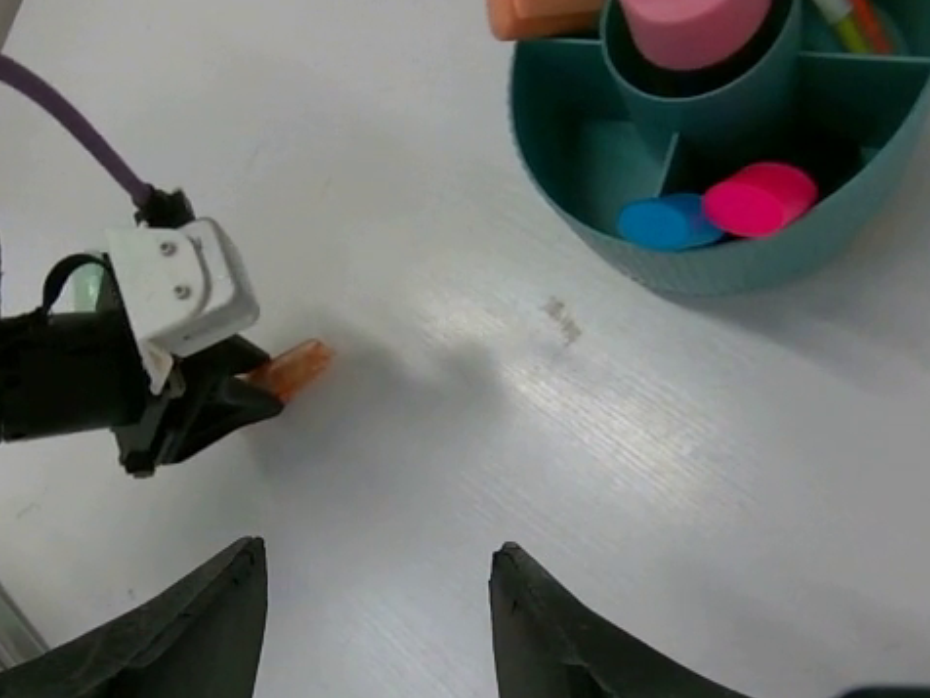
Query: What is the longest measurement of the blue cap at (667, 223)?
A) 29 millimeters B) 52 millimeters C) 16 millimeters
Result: A) 29 millimeters
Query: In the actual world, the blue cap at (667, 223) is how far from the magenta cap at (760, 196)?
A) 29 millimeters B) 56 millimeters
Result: A) 29 millimeters
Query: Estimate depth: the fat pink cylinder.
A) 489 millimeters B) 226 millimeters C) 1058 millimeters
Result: B) 226 millimeters
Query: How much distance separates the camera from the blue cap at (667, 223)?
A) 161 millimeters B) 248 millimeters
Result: B) 248 millimeters
